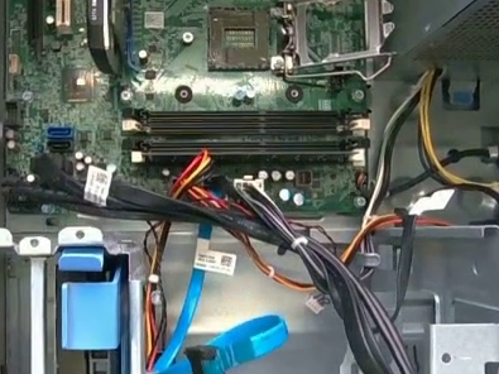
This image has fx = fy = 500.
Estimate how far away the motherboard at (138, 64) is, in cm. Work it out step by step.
Physical size ≈ 23.8 cm
Edge pixels: (8, 64), (366, 64)
Size in pixels = 366 - 8 = 358 px
Distance from the camera = focal length × physical size / size in pixels = 500 × 23.8 / 358 = 33.2 cm
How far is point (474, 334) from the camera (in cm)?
19.3
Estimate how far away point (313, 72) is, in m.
0.340
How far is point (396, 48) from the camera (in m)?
0.314
